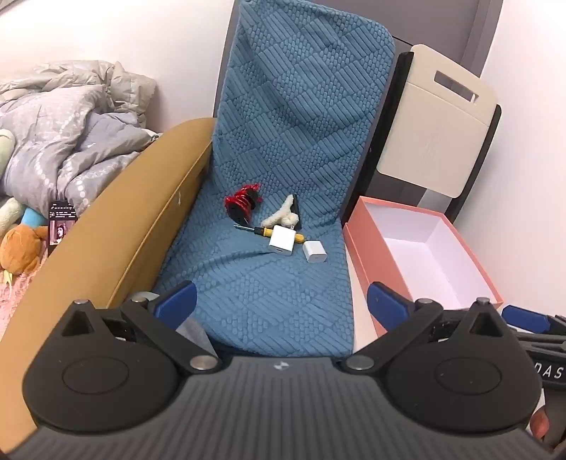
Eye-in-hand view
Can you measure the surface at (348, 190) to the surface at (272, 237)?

Best guess: 0.25m.

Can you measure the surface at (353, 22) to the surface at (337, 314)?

Best guess: 0.62m.

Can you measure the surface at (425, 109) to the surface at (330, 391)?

Best guess: 0.66m.

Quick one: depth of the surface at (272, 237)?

Its depth is about 0.57m.

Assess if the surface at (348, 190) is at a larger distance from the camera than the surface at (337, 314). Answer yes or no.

Yes

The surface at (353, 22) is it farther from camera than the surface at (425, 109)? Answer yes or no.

No

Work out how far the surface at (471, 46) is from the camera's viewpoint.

It's roughly 0.67m from the lens.

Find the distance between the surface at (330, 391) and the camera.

Close to 0.05m.

